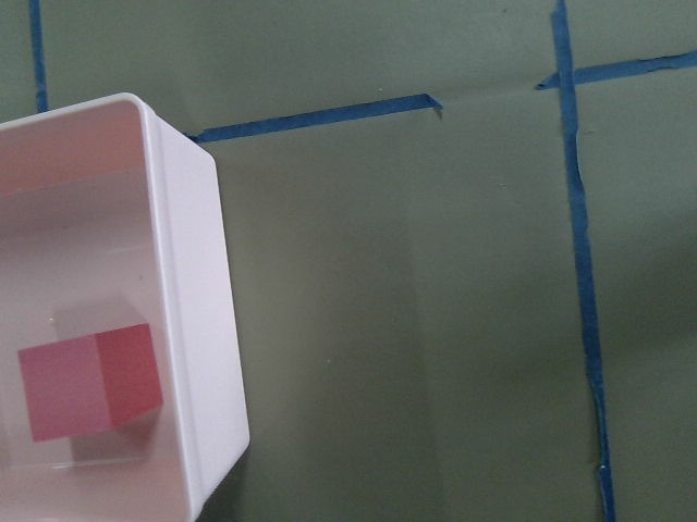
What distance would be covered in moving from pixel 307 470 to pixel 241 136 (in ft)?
0.817

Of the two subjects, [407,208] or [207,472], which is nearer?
[207,472]

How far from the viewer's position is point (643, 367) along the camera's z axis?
32.1cm

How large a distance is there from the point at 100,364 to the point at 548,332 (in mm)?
293

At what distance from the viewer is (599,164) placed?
0.328 metres

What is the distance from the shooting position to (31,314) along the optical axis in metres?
0.406

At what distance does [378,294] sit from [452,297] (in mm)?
51

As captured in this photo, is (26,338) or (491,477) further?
(26,338)

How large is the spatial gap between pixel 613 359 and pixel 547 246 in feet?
0.275

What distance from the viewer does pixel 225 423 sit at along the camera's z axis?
1.084ft

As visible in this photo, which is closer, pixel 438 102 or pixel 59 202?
pixel 438 102

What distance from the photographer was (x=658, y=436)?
318 mm

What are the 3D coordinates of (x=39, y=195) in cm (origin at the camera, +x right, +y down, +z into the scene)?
(-25.0, -5.2, 40.5)

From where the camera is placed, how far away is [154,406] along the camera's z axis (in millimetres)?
370

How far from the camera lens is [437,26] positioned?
349 millimetres

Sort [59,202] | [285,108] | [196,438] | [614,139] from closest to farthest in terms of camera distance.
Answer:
1. [196,438]
2. [614,139]
3. [285,108]
4. [59,202]

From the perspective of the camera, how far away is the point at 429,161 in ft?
1.143

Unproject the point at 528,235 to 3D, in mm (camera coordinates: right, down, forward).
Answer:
(119, -16, 335)

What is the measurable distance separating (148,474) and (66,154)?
0.232 metres

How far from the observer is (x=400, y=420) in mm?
350

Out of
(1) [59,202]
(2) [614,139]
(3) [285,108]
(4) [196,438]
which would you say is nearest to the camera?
(4) [196,438]

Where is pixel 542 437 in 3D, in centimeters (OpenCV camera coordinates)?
(12.7, 11.8, 33.1)

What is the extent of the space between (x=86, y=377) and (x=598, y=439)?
0.334 metres
